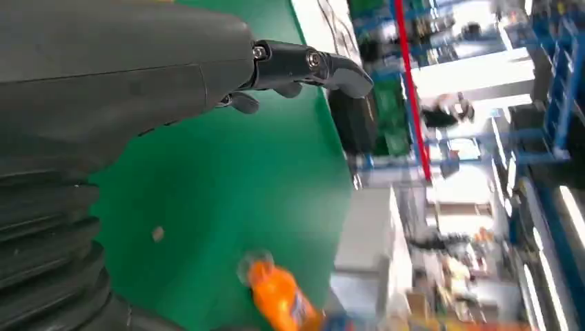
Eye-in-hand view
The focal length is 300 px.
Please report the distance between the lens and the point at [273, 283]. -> 476 millimetres.
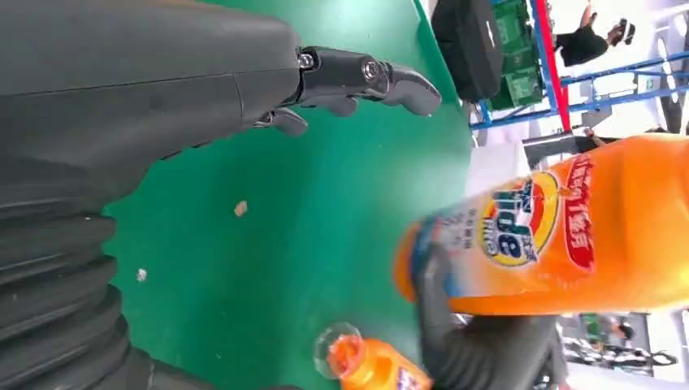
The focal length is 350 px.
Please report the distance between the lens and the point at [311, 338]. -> 383 millimetres.
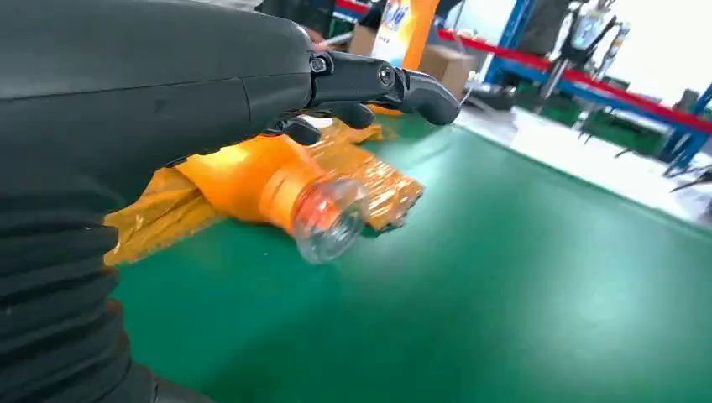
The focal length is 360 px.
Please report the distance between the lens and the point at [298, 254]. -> 261 millimetres.
